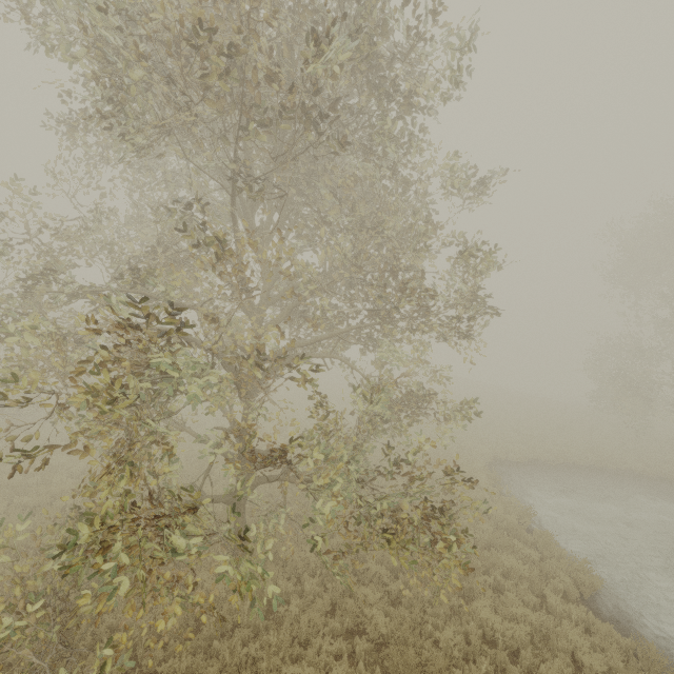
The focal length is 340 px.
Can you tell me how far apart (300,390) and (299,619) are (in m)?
22.8

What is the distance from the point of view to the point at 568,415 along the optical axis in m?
29.8

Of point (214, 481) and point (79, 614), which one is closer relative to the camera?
point (79, 614)

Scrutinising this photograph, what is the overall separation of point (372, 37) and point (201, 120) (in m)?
3.00

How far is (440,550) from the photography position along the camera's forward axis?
20.0ft

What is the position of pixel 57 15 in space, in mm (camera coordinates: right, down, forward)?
(-4116, -4736, 4961)

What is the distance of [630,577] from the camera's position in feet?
34.2

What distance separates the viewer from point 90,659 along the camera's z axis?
576cm

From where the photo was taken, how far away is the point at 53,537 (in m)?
8.99

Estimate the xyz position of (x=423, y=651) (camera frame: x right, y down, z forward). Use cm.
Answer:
(176, 637, 682)

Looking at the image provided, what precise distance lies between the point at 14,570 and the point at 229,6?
8926 millimetres

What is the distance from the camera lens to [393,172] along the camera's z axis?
722 cm

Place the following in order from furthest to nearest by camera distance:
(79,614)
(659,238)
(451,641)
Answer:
1. (659,238)
2. (451,641)
3. (79,614)

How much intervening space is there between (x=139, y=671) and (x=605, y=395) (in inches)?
1310

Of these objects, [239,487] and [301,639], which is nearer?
[239,487]

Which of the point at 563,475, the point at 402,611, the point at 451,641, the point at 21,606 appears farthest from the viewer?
the point at 563,475

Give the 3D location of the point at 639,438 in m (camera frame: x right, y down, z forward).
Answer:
(20.94, 7.03, 23.31)

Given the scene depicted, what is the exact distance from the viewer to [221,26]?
527cm

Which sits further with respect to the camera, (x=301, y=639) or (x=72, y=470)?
(x=72, y=470)

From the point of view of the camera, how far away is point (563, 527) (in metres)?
12.8

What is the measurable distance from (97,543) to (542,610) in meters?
10.4

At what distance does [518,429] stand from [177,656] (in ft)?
76.4

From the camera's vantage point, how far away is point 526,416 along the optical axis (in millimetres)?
27984
